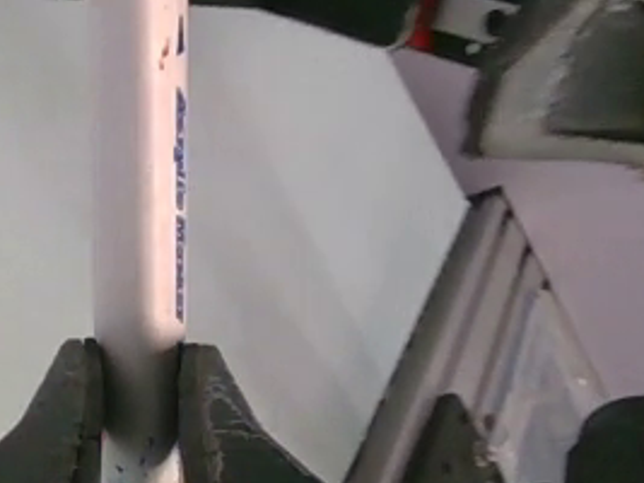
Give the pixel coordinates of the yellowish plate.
Not in this picture

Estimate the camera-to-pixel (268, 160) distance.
49.1 centimeters

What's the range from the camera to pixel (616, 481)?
41.3 centimeters

